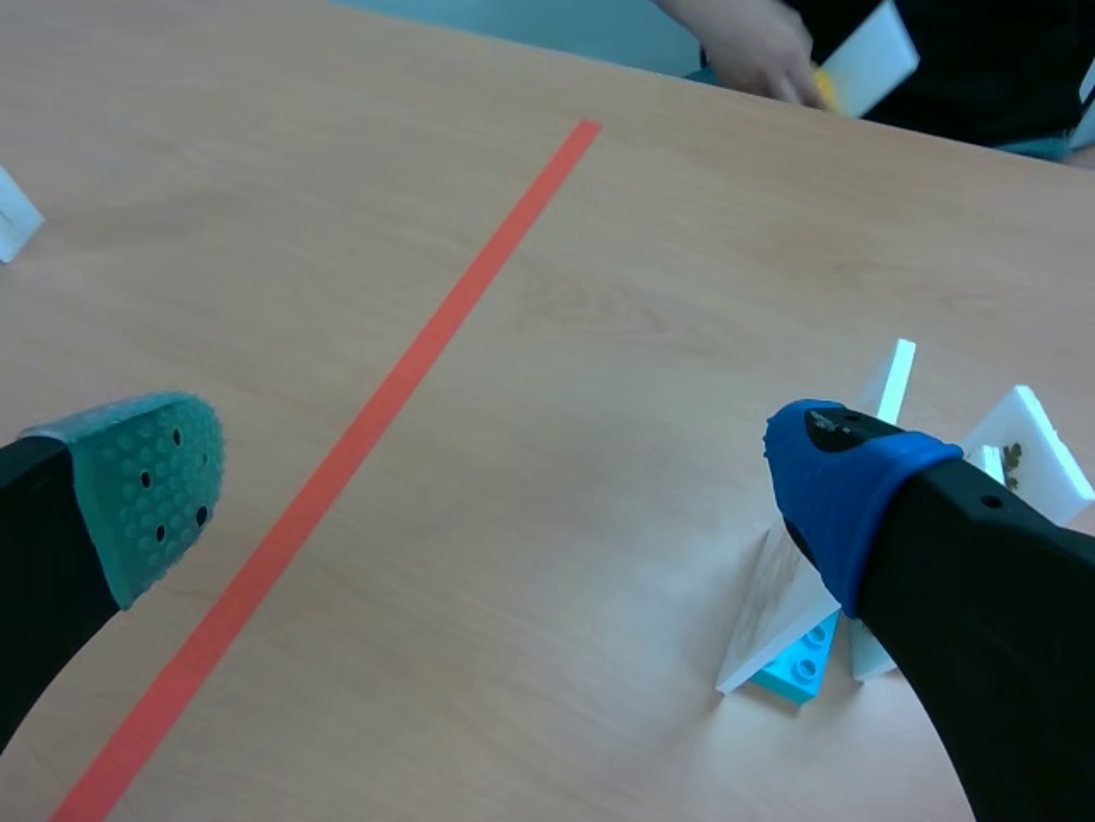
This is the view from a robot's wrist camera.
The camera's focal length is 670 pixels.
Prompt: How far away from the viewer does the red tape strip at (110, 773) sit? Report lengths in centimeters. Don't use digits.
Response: Twenty-eight centimetres.

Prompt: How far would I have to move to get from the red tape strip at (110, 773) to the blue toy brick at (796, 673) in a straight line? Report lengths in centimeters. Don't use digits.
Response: Thirty centimetres.

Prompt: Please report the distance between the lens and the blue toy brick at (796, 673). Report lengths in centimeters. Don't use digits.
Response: Twenty-nine centimetres.

